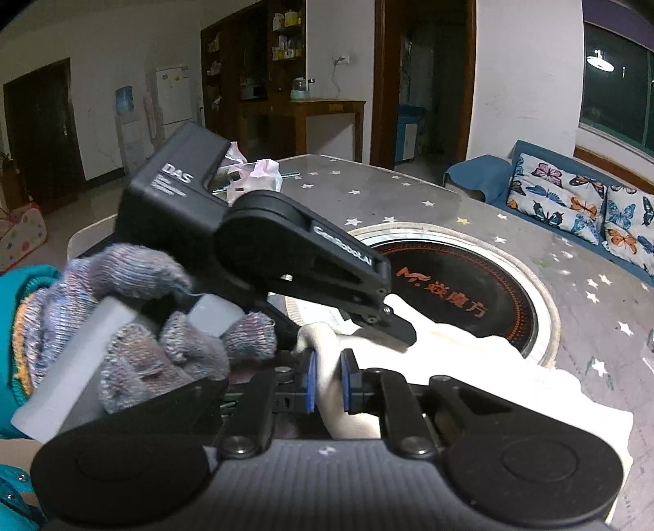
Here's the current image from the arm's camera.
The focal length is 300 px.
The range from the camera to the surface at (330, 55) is 2.23m.
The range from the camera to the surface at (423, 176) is 2.90m.
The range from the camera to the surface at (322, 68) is 2.36m.
